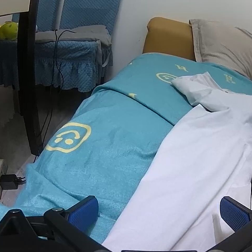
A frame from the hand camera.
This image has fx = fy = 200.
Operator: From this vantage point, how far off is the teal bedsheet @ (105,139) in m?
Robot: 0.263
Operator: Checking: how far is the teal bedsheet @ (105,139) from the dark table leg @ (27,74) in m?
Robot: 0.489
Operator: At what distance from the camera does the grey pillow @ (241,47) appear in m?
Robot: 0.760
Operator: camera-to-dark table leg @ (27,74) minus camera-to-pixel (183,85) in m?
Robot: 0.142
